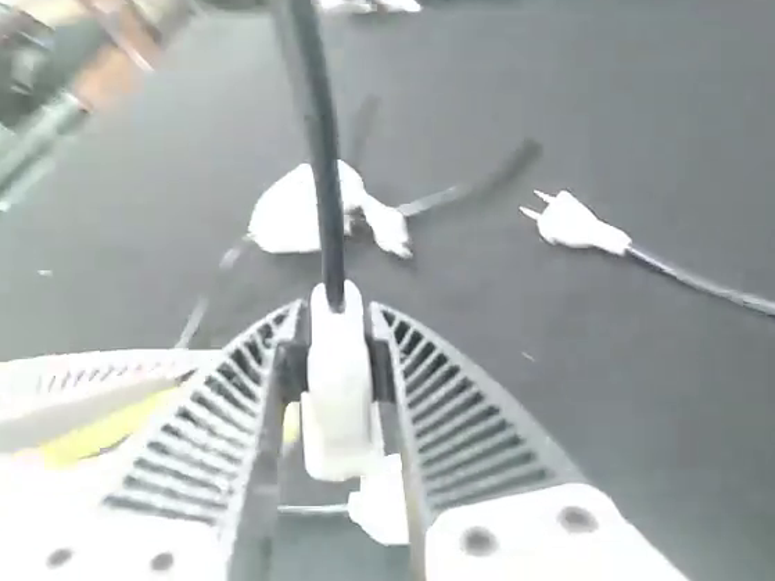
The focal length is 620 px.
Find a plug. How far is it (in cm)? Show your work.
Position in the image: (569, 223)
Edges: (562, 244), (588, 208)
Size in the image = √((588 - 562)² + (244 - 208)²) = 44 px
True size ≈ 2.3 cm
Depth = focal length × true size / size in the image = 620 × 2.3 / 44 = 32.4 cm
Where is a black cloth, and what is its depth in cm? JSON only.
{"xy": [675, 106], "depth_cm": 33.7}
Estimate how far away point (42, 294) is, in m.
0.453
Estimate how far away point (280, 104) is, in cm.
50.1
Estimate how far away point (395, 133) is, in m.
0.414
